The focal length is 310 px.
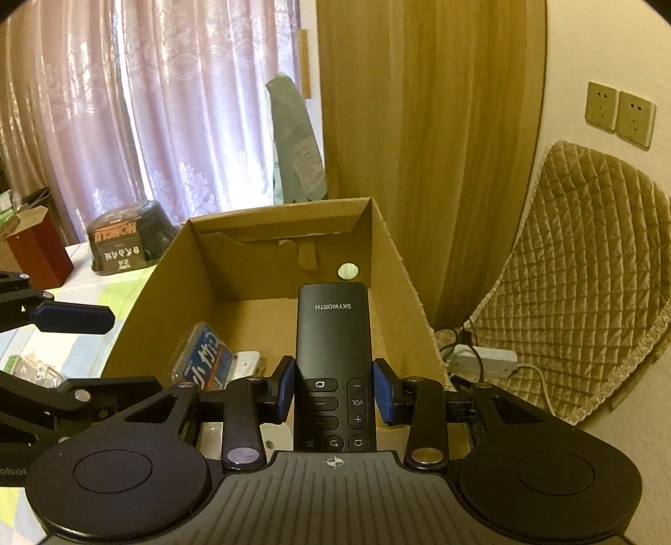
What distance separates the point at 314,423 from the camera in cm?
13.0

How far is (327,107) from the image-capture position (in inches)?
19.69

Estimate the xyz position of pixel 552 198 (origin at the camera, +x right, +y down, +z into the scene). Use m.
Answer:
(0.432, -0.183, 0.497)

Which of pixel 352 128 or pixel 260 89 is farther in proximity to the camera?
pixel 260 89

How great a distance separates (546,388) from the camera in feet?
1.702

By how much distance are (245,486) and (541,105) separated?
806 millimetres

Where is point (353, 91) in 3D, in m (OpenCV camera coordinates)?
(0.034, -0.360, 0.485)

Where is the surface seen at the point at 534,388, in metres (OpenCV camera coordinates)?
(0.436, 0.213, 0.560)

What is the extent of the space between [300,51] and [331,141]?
1.446ft

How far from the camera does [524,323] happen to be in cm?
60.5

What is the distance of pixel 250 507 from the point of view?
4.0cm

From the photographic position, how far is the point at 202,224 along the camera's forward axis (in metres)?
0.323

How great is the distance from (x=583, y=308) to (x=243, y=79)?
1.391 m

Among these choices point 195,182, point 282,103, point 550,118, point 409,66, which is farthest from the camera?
point 195,182

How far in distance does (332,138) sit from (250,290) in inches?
13.31

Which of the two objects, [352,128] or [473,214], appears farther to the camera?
[473,214]

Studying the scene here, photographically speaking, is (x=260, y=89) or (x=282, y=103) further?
(x=260, y=89)

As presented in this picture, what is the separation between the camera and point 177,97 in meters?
1.071

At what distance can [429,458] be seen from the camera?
0.055 m

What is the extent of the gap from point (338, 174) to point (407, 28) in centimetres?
32.8

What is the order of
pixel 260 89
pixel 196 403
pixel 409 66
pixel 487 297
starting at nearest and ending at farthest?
pixel 196 403 → pixel 409 66 → pixel 487 297 → pixel 260 89

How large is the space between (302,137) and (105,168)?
1396 millimetres

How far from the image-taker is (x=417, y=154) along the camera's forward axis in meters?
0.574
